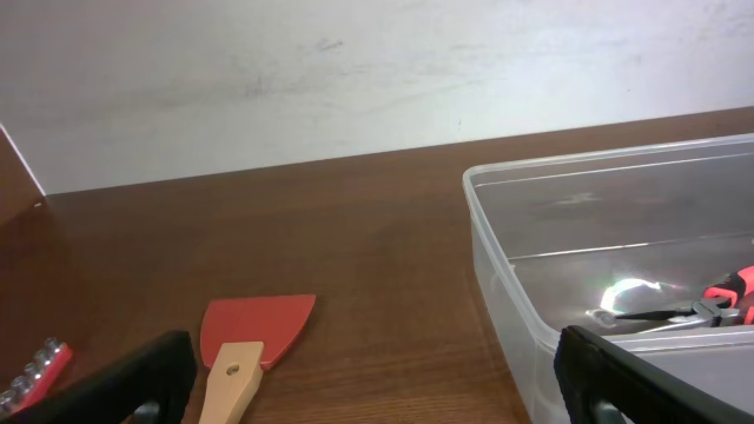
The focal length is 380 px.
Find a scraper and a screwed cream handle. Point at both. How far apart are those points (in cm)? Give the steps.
Scraper: at (252, 325), depth ≈ 31.3 cm
Screwed cream handle: at (233, 378), depth ≈ 27.0 cm
Difference in the image plane ≈ 2.5 cm
Depth difference = 31.3 - 27.0 = 4.3 cm
Distance = sqrt(difference in the image plane^2 + depth difference^2) = sqrt(2.5^2 + 4.3^2) = 5.0 cm
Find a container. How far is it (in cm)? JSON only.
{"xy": [614, 229], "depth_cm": 35.1}
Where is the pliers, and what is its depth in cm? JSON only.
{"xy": [710, 311], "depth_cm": 27.3}
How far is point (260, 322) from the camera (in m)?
0.315
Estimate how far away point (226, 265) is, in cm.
41.1
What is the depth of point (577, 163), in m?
0.319
